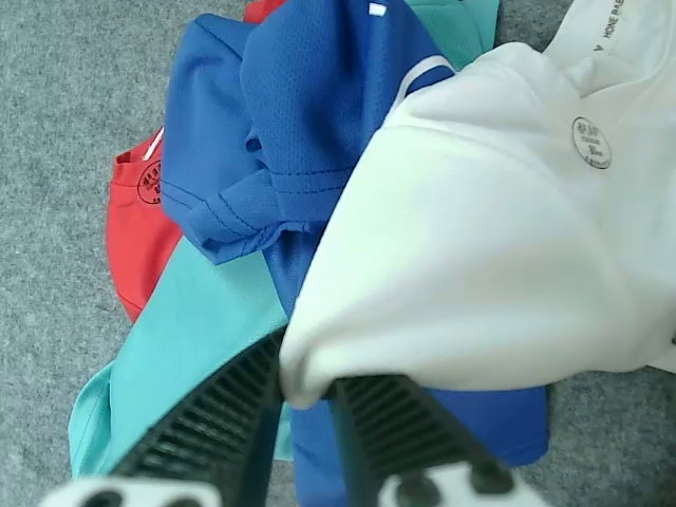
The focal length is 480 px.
From where this photo was taken, how far away is the blue shirt at [306, 95]?
Answer: I'd say 14.9 cm.
Looking at this photo, what's the depth of point [147, 467]?
Answer: I'd say 8.2 cm.
Depth reading at point [332, 462]?
Answer: That's 17.2 cm.
How far away does point [212, 368] sit from the point where this was shot?
Answer: 22.0 cm.
Which is the closer of the two, point [402, 54] or point [19, 210]?
Answer: Point [402, 54].
